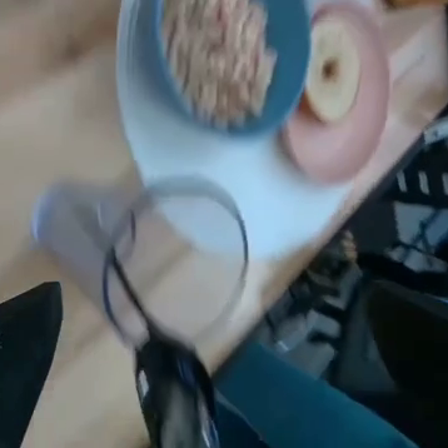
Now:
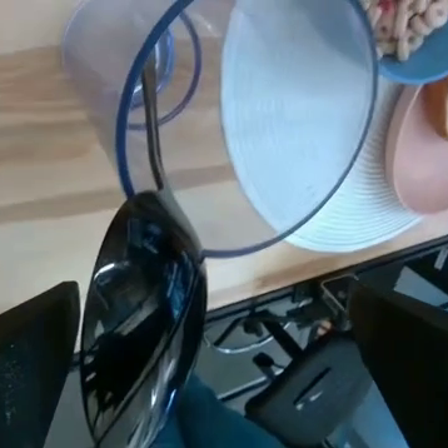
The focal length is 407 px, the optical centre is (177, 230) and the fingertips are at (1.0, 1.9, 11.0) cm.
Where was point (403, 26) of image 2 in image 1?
[246, 95]
